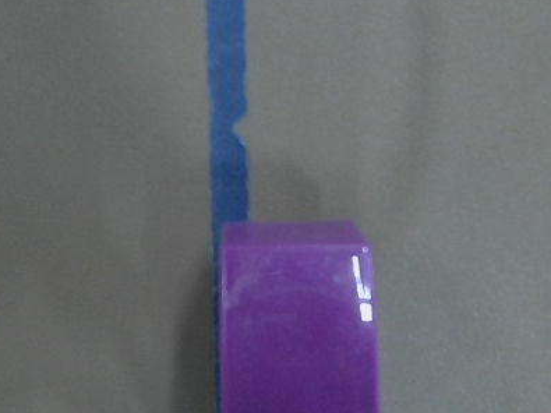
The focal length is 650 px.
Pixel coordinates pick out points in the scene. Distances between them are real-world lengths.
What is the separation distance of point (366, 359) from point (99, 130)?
0.086m

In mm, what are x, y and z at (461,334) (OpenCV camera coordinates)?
(49, 34, 177)

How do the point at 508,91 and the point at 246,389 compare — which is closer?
the point at 246,389

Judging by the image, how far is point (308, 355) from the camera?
5.24 inches

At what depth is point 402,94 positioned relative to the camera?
6.54 inches

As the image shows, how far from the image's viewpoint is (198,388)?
0.575 feet

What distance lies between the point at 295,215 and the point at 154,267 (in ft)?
0.129

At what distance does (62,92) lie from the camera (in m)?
0.162

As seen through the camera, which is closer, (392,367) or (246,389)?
(246,389)

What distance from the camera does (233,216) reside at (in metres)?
0.169

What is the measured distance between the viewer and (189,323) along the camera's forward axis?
0.172m

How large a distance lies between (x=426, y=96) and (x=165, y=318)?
0.292 feet

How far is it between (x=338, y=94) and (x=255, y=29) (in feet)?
0.087

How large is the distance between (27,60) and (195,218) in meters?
0.058

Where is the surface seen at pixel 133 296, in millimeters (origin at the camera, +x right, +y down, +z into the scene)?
(-38, 24, 171)

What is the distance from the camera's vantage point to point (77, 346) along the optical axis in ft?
0.564

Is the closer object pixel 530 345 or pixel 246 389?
pixel 246 389

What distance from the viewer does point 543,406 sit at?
0.593 ft

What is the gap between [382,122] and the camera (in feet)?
0.548

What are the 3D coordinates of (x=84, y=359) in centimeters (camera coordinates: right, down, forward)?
(-5.1, 4.1, 17.3)

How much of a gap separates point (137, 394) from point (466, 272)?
93 mm
